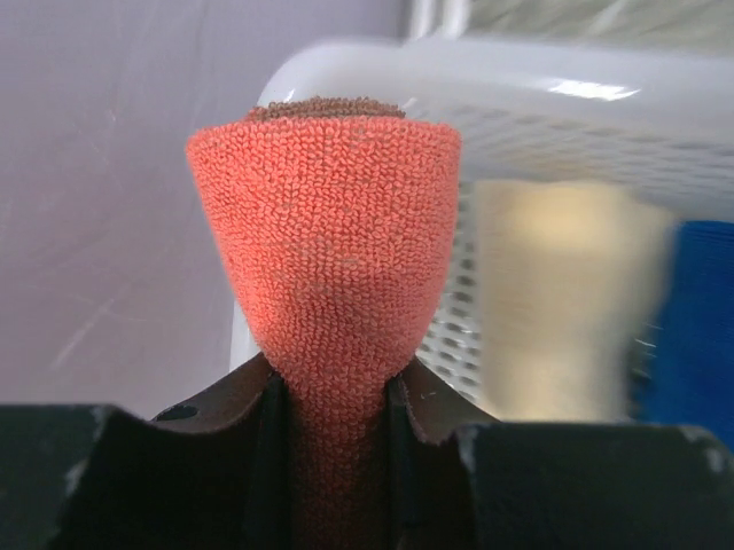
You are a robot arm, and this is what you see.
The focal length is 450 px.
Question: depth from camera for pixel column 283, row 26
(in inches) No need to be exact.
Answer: 7 in.

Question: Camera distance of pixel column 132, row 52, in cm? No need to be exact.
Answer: 13 cm.

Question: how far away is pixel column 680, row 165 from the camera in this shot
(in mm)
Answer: 136 mm.

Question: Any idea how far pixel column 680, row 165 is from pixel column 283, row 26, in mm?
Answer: 152 mm.

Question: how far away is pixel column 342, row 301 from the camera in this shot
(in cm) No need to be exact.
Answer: 9 cm.

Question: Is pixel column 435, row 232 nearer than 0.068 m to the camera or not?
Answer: No.

